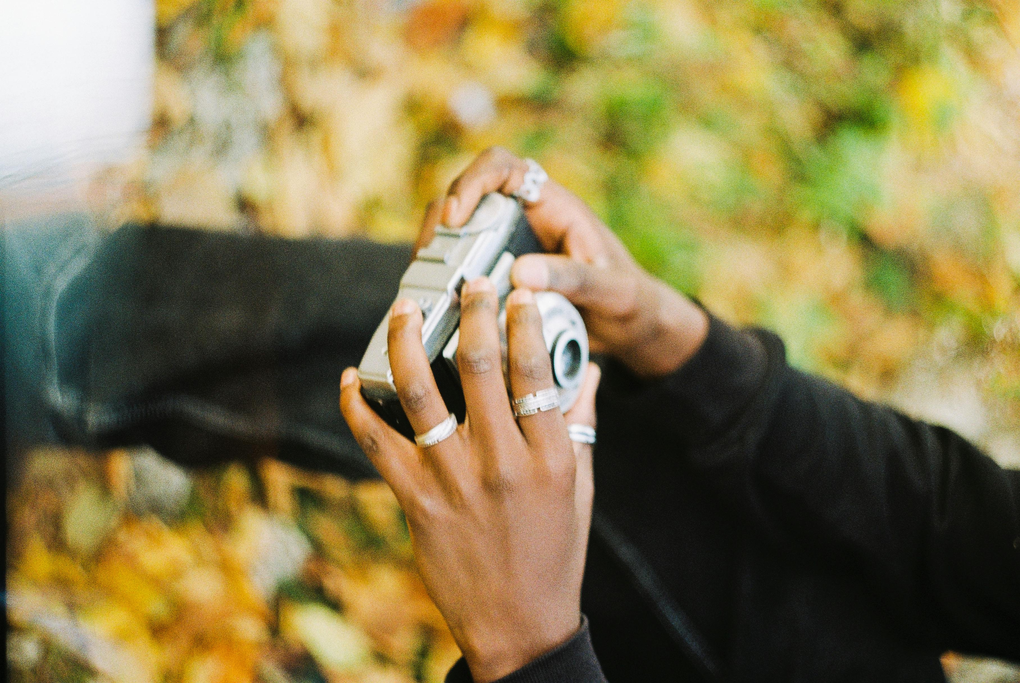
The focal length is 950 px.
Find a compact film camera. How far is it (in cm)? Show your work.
Location: (444, 309)
Edges: (370, 405), (540, 248)
Apparent size = sqrt((540 - 370)^2 + (405 - 248)^2) = 231 px
Actual size ≈ 10.5 cm
Distance from the camera = focal length * actual size / apparent size = 950 * 10.5 / 231 = 43.2 cm
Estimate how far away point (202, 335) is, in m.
0.570
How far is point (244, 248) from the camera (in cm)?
60.0
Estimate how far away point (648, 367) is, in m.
0.521
